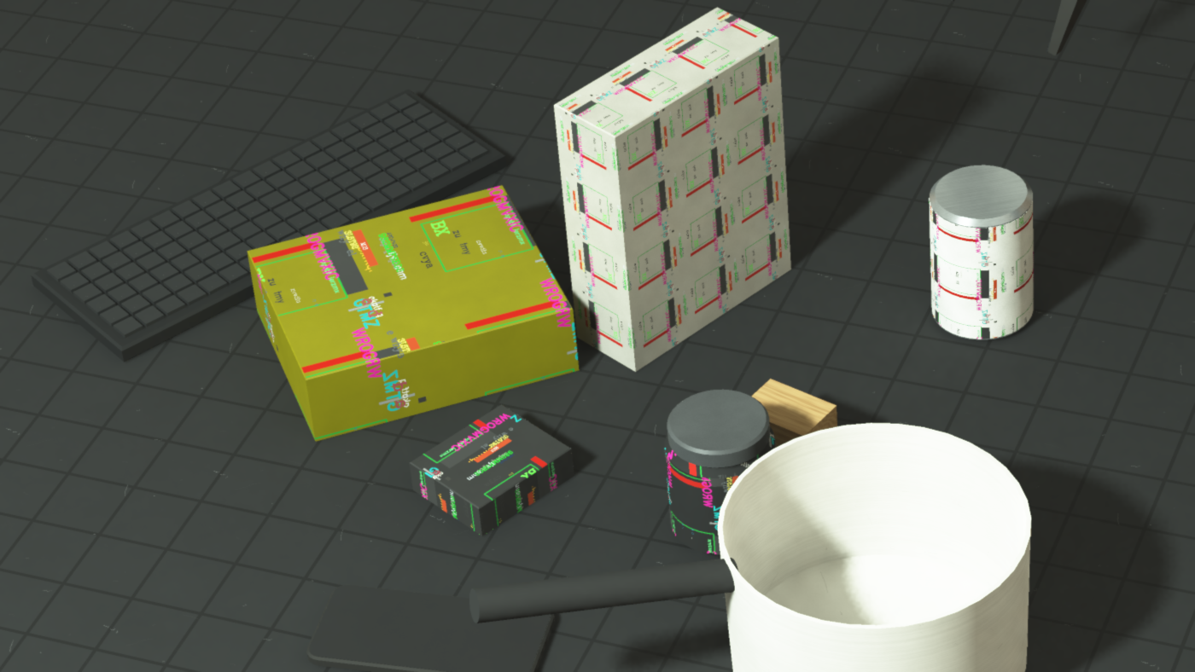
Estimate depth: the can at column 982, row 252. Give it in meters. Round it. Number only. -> 2.6
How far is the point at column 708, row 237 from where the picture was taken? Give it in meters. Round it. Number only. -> 2.7
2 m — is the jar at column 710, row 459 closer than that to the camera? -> no
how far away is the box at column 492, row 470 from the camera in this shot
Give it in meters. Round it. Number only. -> 2.5
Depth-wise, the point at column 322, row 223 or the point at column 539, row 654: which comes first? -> point at column 539, row 654
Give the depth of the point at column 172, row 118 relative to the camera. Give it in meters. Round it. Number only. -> 3.0
